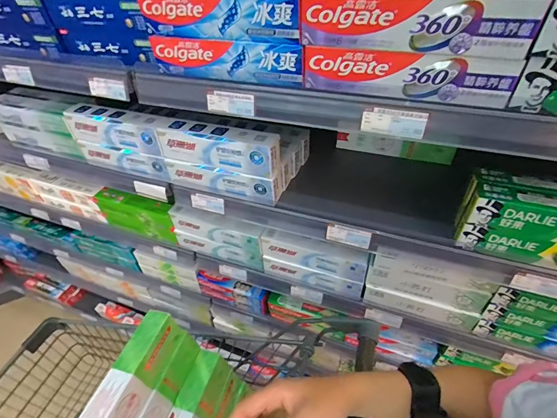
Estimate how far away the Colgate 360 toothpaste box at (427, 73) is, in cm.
37.8
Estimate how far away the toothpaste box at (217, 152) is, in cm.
57.4
